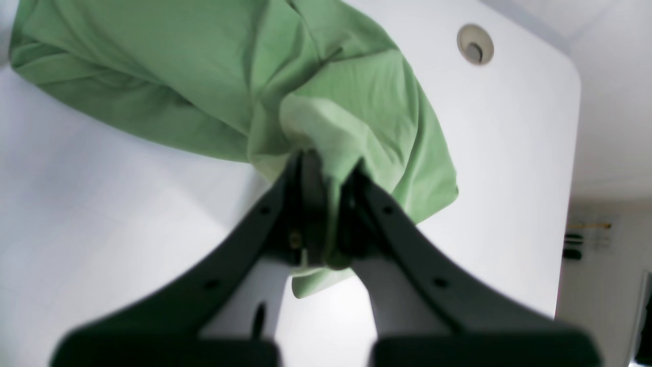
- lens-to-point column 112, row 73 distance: 28.5 cm.
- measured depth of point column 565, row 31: 48.5 cm.
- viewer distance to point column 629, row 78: 52.3 cm.
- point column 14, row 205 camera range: 25.4 cm.
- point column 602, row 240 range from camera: 101.1 cm.
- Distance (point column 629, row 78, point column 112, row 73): 83.8 cm.
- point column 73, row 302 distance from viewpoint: 25.9 cm.
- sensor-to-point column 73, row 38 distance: 26.9 cm.
